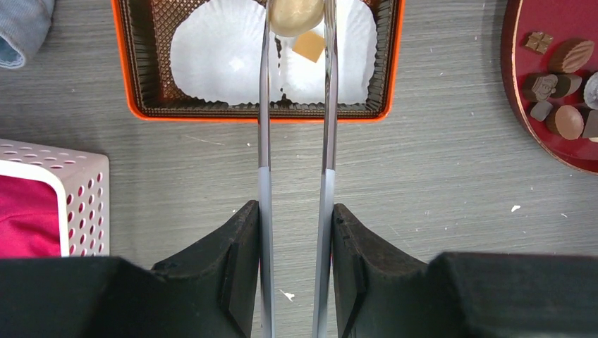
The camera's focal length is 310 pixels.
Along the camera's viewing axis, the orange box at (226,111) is 0.240 metres out.
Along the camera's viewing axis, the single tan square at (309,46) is 0.253 metres out.
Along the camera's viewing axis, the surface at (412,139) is 0.309 metres out.
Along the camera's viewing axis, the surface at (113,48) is 0.259 metres out.
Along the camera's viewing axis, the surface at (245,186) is 0.311 metres out.
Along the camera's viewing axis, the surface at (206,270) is 0.065 metres out.
